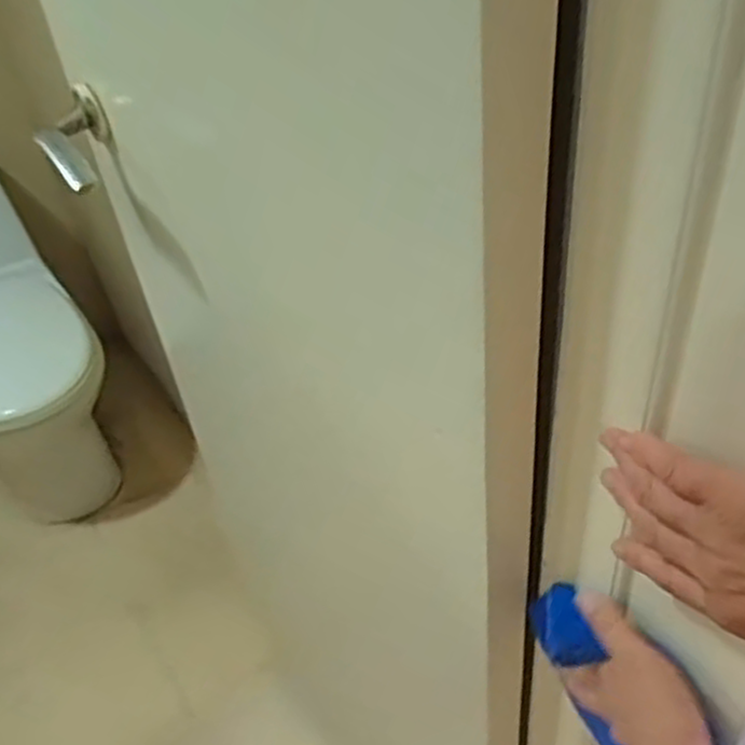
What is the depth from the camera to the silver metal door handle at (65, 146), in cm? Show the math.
Edges: (77, 83), (84, 194)
Physical size across the line of sight ≈ 10.0 cm
Size in the image = √((84 − 77)² + (194 − 83)²) = 111 px
Focal length ≈ 810 px
Depth = focal length × physical size ÷ size in the image = 810 × 10.0 ÷ 111 = 73.0 cm
